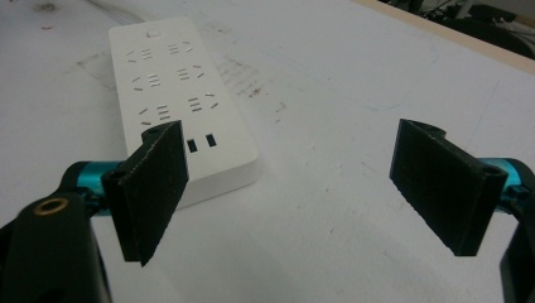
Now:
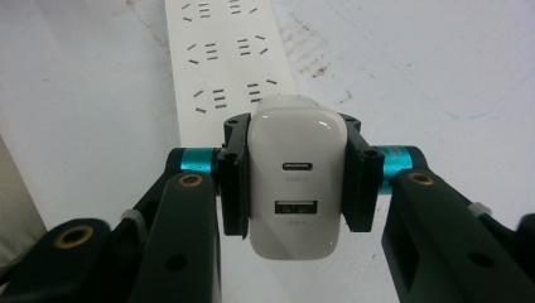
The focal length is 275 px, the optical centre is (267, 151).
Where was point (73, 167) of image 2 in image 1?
[13, 201]
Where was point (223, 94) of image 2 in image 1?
[167, 108]
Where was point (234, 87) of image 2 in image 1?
[176, 103]
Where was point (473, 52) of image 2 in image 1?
[377, 65]
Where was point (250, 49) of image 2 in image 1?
[189, 75]
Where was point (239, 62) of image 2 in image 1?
[179, 85]
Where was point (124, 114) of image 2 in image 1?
[72, 147]
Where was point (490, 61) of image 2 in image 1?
[391, 69]
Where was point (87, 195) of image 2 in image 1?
hidden
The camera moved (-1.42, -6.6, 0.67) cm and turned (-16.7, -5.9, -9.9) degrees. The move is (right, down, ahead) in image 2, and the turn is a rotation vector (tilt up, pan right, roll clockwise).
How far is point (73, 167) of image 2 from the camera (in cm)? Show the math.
Match in image 1: (13, 201)
Lens distortion: small
Without the rotation = (13, 201) rotated by (16.7, 5.9, 9.9) degrees = (61, 81)
Parallax in y = 81 - 167 = -86 px
Pixels from centre = 81 - 151 = -70 px
Depth = (focal length * move down - pixels from centre * move ahead) / parallax = (275 * (-6.6) - (-70) * 0.67) / (-86) = (-1815 - (-46.9)) / (-86) = -1768.1 / (-86) = 20.6 cm
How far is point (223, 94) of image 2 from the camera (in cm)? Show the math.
Match in image 1: (167, 108)
Lens distortion: small
Without the rotation = (167, 108) rotated by (16.7, 5.9, 9.9) degrees = (206, 6)
Parallax in y = 6 - 94 = -88 px
Pixels from centre = 6 - 151 = -145 px
Depth = (focal length * move down - pixels from centre * move ahead) / parallax = (275 * (-6.6) - (-145) * 0.67) / (-88) = (-1815 - (-97.15)) / (-88) = -1717.85 / (-88) = 19.5 cm
